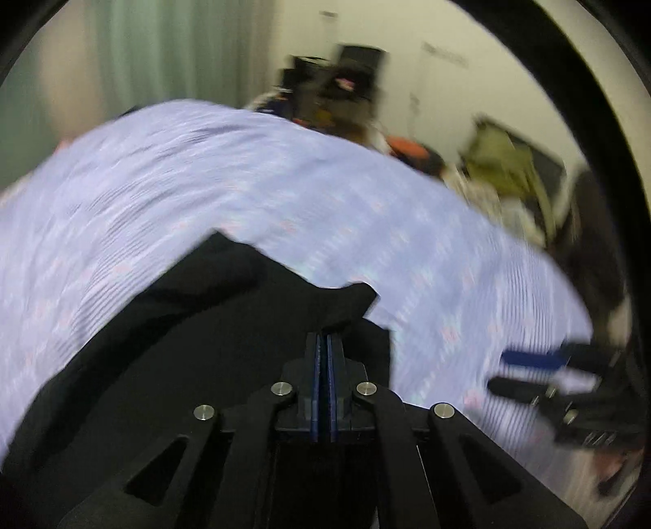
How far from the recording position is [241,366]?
173 millimetres

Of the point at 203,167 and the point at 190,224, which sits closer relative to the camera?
the point at 190,224

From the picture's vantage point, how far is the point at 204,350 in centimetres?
17.6

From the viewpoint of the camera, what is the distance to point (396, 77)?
136.1 centimetres

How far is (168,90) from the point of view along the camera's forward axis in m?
1.21

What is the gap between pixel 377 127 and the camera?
1.56 m

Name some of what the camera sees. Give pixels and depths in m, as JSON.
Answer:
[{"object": "black pants", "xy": [195, 333], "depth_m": 0.188}, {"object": "lilac striped bedsheet", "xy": [162, 183], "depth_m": 0.340}]

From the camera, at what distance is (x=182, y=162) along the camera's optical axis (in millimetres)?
387

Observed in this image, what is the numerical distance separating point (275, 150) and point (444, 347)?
441 mm

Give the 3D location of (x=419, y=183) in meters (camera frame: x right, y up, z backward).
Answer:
(0.187, 0.178, -0.435)

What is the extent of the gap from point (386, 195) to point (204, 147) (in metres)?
0.39

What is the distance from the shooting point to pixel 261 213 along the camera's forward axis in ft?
1.02

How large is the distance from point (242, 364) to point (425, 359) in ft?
0.53

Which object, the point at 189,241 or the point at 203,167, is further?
the point at 203,167

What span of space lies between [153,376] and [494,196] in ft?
4.97

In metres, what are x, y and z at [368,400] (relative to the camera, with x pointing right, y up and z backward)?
(0.015, -0.042, -0.076)

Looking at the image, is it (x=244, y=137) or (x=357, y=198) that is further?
(x=244, y=137)

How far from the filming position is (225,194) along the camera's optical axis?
13.04 inches
